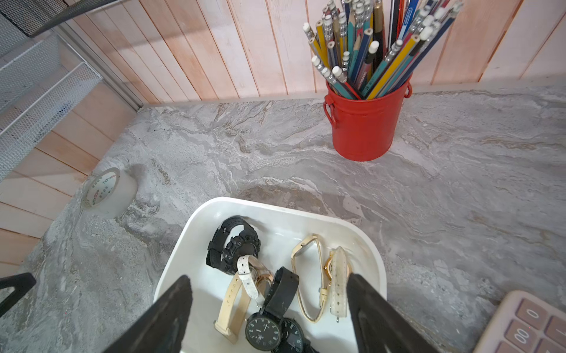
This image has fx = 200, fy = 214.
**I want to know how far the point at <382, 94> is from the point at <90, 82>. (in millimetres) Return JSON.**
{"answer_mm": 703}

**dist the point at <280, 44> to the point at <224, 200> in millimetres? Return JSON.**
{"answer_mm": 318}

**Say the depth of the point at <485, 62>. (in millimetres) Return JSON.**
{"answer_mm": 315}

